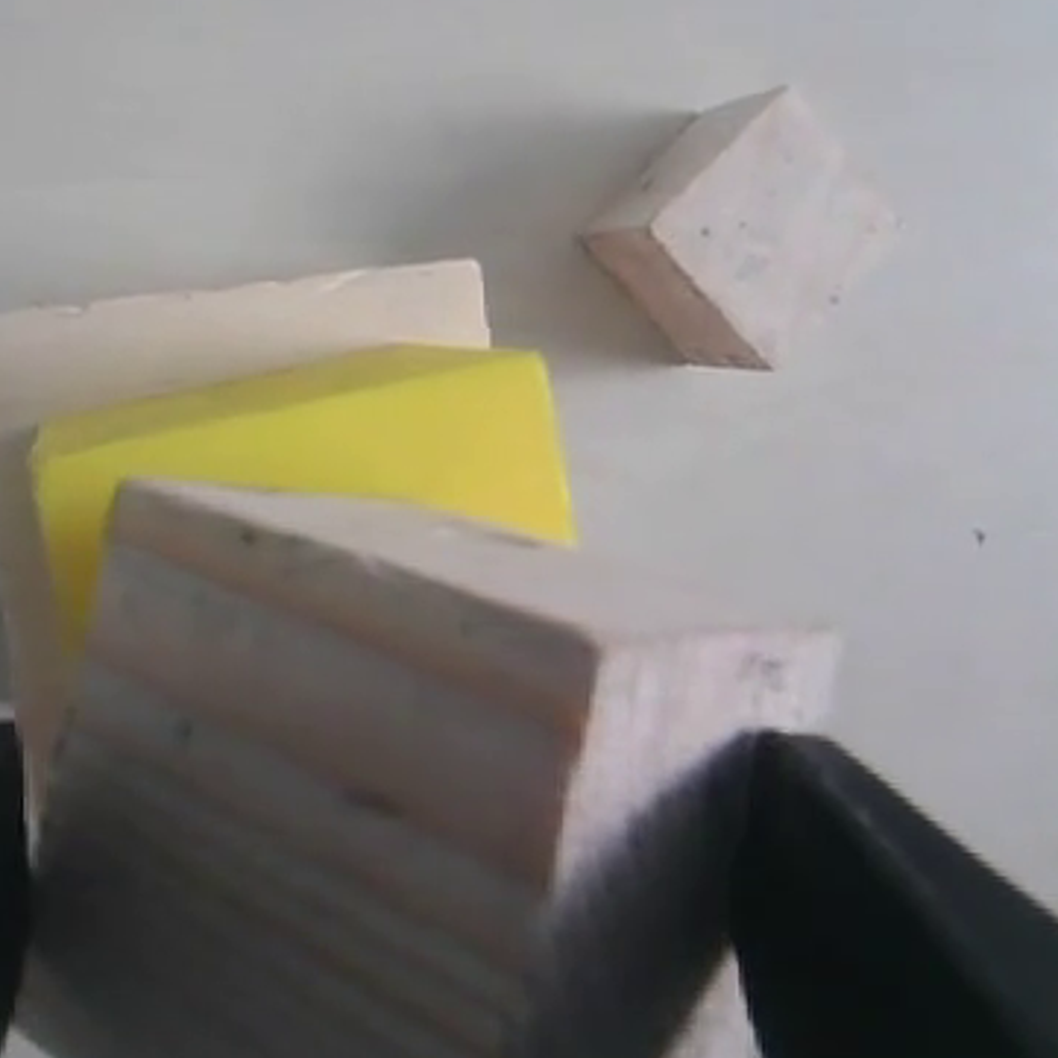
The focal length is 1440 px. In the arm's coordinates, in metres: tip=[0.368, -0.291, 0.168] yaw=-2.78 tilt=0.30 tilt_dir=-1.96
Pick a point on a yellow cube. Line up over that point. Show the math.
Yellow cube: pixel (432, 426)
Where the gripper would land: (403, 834)
Offset right in the picture ≈ 0.014 m
Offset up in the picture ≈ 0.028 m
Picture right, in the arm's axes = (cos(yaw), sin(yaw)) = (cos(-2.78), sin(-2.78)) = (-0.935, -0.354)
Picture up, in the arm's axes = (-sin(yaw), cos(yaw)) = (0.354, -0.935)
Move = offset right * picture right + offset up * picture up = 0.014 * (-0.935, -0.354) + 0.028 * (0.354, -0.935) = (-0.003, -0.031) m
Goal = tip + move = (0.368, -0.291) + (-0.003, -0.031) = (0.365, -0.322) m
Distance to move = sqrt((-0.003)^2 + (-0.031)^2) = 0.031 m
Lined up before moving (within 0.02 m)? 0.031 >= 0.02, so no
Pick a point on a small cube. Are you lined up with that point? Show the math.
Small cube: pixel (745, 235)
Where the gripper would land: (403, 834)
Offset right in the picture ≈ 0.100 m
Offset up in the picture ≈ 0.051 m
Picture right, in the arm's axes = (cos(yaw), sin(yaw)) = (cos(-2.78), sin(-2.78)) = (-0.935, -0.354)
Picture up, in the arm's axes = (-sin(yaw), cos(yaw)) = (0.354, -0.935)
Move = offset right * picture right + offset up * picture up = 0.100 * (-0.935, -0.354) + 0.051 * (0.354, -0.935) = (-0.075, -0.083) m
Goal = tip + move = (0.368, -0.291) + (-0.075, -0.083) = (0.293, -0.374) m
Distance to move = sqrt((-0.075)^2 + (-0.083)^2) = 0.112 m
Lined up (within 0.02 m)? 0.112 >= 0.02, so no
